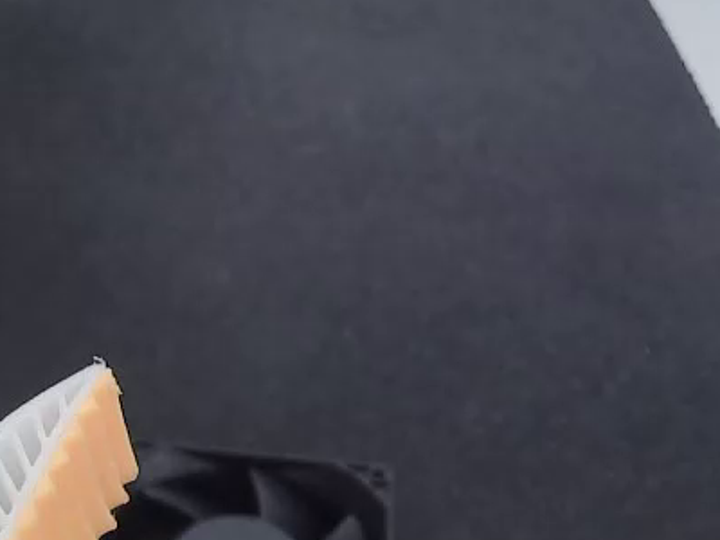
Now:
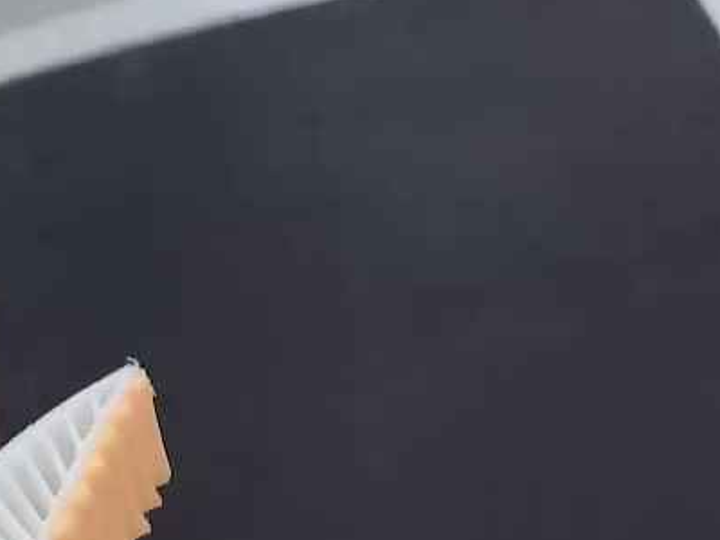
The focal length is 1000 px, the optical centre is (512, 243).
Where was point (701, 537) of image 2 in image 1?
[577, 437]
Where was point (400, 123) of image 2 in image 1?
[335, 26]
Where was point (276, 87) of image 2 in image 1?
out of view
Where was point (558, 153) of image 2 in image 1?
[490, 86]
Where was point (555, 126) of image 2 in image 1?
[492, 66]
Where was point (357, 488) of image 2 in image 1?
[185, 292]
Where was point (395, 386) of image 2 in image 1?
[259, 215]
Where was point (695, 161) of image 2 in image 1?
[631, 126]
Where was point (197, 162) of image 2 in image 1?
[122, 7]
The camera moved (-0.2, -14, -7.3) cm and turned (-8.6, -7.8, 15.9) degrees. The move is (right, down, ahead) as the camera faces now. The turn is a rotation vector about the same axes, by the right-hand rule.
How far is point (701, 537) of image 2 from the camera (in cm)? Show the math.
Match in image 1: (577, 437)
Lens distortion: too large to triangulate
Estimated depth ≈ 45.6 cm
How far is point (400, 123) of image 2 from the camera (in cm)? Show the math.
Match in image 1: (335, 26)
Lens distortion: too large to triangulate
Estimated depth ≈ 75.9 cm
